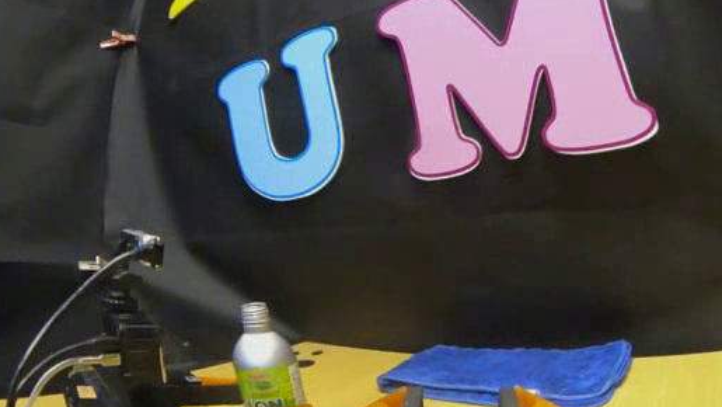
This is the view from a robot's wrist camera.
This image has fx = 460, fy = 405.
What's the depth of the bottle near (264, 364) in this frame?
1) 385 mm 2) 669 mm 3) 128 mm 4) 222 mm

1) 385 mm

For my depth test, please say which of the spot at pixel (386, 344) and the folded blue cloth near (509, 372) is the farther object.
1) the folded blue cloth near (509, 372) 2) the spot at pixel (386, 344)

2) the spot at pixel (386, 344)

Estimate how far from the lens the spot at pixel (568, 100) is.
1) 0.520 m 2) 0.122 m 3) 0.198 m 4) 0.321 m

1) 0.520 m

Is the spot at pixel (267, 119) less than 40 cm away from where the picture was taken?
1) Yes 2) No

2) No

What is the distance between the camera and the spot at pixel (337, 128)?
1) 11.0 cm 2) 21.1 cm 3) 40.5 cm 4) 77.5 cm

4) 77.5 cm

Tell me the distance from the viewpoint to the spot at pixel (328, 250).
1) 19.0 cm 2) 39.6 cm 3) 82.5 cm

3) 82.5 cm

